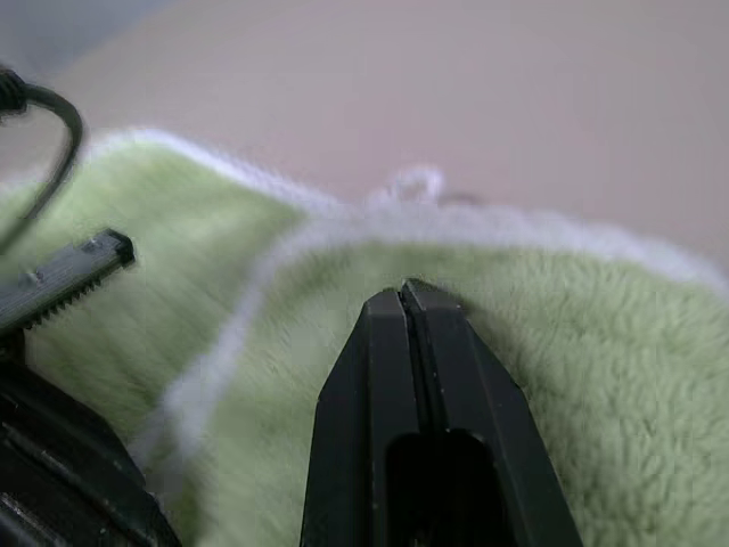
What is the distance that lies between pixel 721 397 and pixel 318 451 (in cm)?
6.2

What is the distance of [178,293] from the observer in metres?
0.134

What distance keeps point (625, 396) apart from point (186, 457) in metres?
0.089

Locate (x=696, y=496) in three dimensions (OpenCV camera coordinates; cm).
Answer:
(4.7, 3.1, 6.1)

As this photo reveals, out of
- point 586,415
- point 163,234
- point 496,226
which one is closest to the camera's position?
point 586,415

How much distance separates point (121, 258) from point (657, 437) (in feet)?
0.414

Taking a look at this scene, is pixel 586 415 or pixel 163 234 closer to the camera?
pixel 586 415

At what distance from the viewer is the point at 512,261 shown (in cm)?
9.7

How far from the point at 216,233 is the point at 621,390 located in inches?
4.81

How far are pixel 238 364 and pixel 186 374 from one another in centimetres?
1.7

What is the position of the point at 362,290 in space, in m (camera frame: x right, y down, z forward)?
(0.001, 0.004, 0.108)

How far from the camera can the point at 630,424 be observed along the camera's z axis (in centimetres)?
6.9

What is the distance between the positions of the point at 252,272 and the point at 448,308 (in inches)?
2.72

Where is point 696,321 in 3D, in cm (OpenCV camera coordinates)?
(5.8, 0.8, 7.6)

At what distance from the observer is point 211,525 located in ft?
0.285

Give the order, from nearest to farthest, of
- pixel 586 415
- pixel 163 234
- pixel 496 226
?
pixel 586 415, pixel 496 226, pixel 163 234

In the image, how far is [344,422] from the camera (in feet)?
0.206

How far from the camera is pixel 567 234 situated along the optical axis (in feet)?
0.319

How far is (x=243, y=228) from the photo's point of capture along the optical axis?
0.477 feet

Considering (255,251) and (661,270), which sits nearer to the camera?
(661,270)

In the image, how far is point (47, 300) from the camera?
0.110m

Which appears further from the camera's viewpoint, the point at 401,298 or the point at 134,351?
the point at 134,351

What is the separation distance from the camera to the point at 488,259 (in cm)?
10.0
